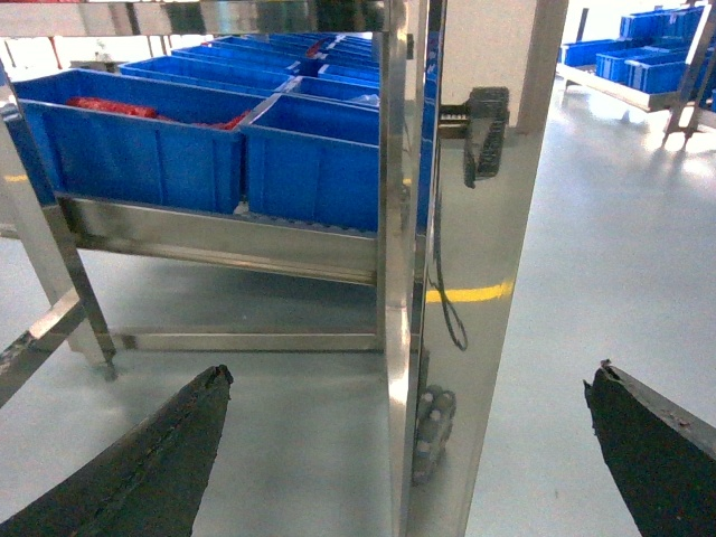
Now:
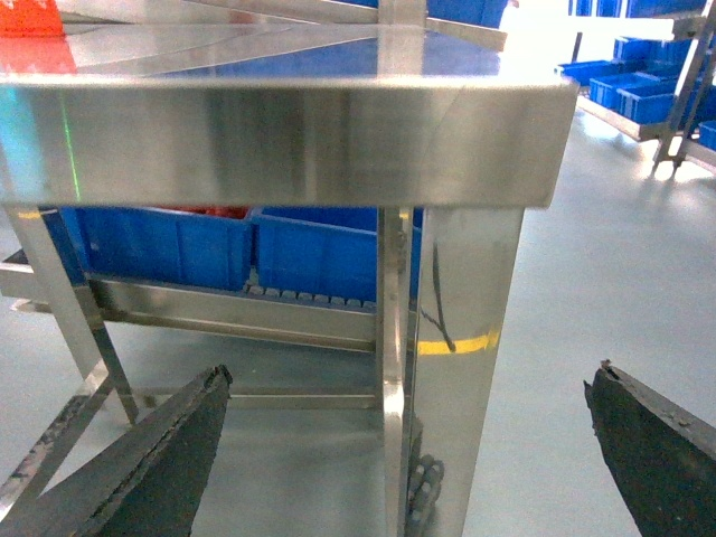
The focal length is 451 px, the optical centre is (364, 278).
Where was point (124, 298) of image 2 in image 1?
[99, 220]
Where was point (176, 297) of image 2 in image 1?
[156, 217]
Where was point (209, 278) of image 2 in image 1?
[194, 199]
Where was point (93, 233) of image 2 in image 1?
[62, 143]
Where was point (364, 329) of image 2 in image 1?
[364, 257]
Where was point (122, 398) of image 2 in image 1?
[97, 335]
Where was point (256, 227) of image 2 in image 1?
[245, 138]
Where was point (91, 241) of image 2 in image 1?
[60, 152]
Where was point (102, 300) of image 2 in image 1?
[74, 223]
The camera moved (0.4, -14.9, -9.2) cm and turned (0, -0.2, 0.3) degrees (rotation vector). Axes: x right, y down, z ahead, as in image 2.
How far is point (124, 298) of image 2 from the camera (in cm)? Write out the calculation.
Same point in image 1: (99, 220)
Lens distortion: small
With the camera's turn undone = (99, 220) rotated by (0, 0.2, -0.3) degrees = (101, 221)
Disparity in y = 221 - 298 = -77 px
Pixels from centre = 221 - 278 = -57 px
Depth = (focal length * move down - pixels from centre * move ahead) / disparity = (451 * (-14.9) - (-57) * (-9.2)) / (-77) = (-6719.9 - 524.4) / (-77) = -7244.3 / (-77) = 94.1 cm
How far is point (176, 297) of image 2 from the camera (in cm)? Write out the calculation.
Same point in image 1: (156, 217)
Lens distortion: small
With the camera's turn undone = (156, 217) rotated by (0, 0.2, -0.3) degrees = (158, 218)
Disparity in y = 218 - 297 = -79 px
Pixels from centre = 218 - 278 = -60 px
Depth = (focal length * move down - pixels from centre * move ahead) / disparity = (451 * (-14.9) - (-60) * (-9.2)) / (-79) = (-6719.9 - 552) / (-79) = -7271.9 / (-79) = 92.0 cm
